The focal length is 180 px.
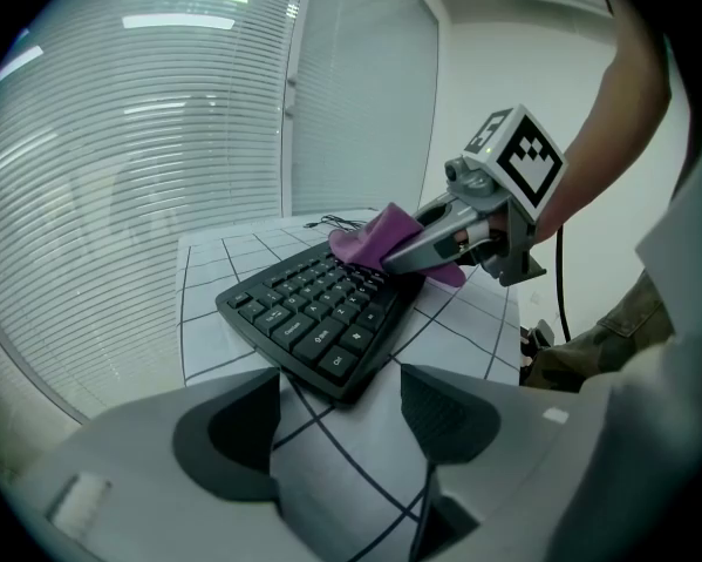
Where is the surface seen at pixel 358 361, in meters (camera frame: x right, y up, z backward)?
(0.005, -0.050, -0.103)

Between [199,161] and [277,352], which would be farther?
[199,161]

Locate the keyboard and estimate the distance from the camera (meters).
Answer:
[315, 315], 0.130 meters

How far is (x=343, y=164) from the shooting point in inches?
25.55

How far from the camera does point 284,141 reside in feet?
1.408

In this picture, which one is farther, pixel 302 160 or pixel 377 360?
pixel 302 160

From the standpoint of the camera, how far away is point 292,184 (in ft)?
1.754

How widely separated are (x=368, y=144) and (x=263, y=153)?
495mm

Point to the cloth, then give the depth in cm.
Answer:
(373,235), 17.4 cm

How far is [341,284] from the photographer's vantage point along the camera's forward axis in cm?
17.1

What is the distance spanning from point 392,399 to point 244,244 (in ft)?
1.134

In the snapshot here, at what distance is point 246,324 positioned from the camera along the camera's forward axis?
0.376 feet

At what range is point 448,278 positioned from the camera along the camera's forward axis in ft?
0.633

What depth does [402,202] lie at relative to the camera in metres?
1.088

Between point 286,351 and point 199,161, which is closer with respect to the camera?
point 286,351

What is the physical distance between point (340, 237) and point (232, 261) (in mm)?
175

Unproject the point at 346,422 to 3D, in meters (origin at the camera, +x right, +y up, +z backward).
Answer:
(-0.002, -0.079, -0.083)

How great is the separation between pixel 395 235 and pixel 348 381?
0.452 feet

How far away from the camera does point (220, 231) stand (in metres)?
0.377
